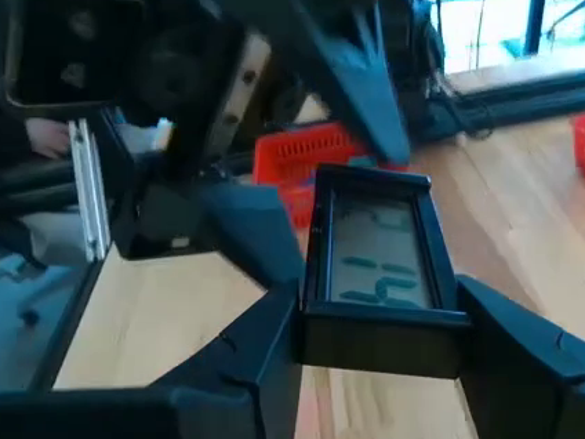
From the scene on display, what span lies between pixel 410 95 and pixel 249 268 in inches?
16.37

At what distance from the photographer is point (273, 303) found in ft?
0.295

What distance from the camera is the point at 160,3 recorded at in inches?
6.45

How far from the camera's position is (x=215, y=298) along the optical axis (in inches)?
16.62

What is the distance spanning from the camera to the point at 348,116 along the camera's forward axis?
0.127 metres

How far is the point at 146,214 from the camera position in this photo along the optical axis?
0.191 meters

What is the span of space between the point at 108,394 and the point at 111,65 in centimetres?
15.6

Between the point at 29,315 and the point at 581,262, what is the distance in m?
1.833

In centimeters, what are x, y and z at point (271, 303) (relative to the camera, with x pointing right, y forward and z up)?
(-0.4, 9.0, -1.7)

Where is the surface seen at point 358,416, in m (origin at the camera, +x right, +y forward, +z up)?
(0.046, 0.308, -0.137)

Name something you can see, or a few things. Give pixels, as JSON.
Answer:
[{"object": "clear display window", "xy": [373, 267]}]

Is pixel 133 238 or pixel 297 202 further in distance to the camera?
pixel 297 202

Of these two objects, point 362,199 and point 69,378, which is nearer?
point 362,199

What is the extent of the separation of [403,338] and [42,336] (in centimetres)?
181.1

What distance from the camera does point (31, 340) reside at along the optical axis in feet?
5.338

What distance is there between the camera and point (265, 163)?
1.634ft

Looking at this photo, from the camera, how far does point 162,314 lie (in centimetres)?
42.3
